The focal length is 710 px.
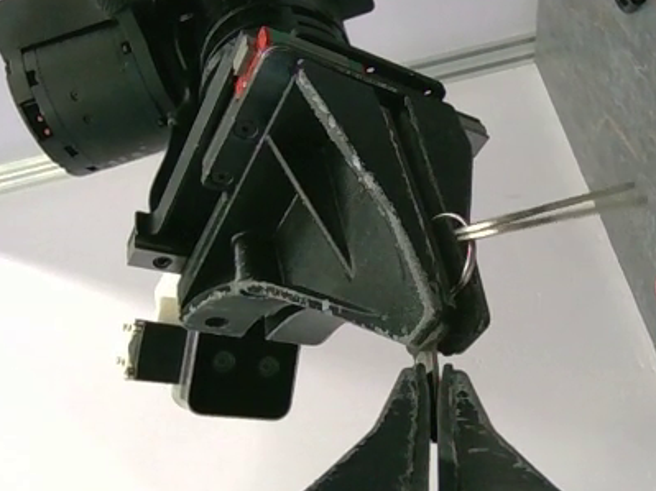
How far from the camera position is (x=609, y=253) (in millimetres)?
794

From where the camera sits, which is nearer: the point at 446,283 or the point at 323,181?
the point at 446,283

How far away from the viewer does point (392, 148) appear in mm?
173

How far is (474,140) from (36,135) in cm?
16.4

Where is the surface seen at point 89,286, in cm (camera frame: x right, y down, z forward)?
(-28.7, 5.3, 93.6)

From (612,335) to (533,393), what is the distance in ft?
0.36

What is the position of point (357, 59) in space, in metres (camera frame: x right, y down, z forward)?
(0.009, -0.052, 0.204)

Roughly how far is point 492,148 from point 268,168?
75.0 cm

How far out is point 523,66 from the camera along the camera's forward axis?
960mm

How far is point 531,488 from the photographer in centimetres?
7.9

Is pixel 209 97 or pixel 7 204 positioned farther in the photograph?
pixel 7 204

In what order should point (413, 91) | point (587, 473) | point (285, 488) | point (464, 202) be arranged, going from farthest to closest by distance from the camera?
point (285, 488) > point (587, 473) > point (413, 91) > point (464, 202)

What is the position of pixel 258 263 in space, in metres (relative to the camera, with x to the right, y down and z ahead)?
(-0.019, 0.006, 0.211)

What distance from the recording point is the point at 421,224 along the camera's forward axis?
15.8 centimetres

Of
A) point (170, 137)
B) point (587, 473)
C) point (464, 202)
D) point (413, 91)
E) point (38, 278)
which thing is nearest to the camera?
point (464, 202)

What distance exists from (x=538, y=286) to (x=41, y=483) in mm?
595

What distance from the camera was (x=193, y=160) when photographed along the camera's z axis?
222 millimetres

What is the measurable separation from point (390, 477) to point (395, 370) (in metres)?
0.72

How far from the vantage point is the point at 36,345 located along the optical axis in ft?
3.00

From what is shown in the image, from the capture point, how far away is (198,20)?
0.948ft

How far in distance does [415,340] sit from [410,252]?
19 mm

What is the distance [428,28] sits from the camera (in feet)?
3.02
